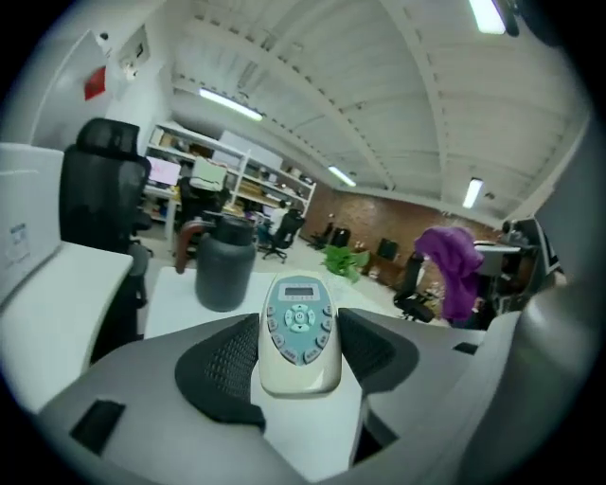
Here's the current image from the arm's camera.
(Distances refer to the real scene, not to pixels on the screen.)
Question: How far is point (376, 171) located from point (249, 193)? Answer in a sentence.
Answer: The segment joining point (376, 171) and point (249, 193) has a length of 3.15 m.

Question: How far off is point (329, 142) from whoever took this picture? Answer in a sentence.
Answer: Point (329, 142) has a depth from the camera of 3.05 m.

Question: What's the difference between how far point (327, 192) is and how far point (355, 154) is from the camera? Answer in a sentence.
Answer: The depth of point (327, 192) exceeds that of point (355, 154) by 2.63 m.

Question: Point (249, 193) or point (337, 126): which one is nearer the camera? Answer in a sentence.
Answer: Of point (249, 193) and point (337, 126), the camera is closer to point (337, 126).

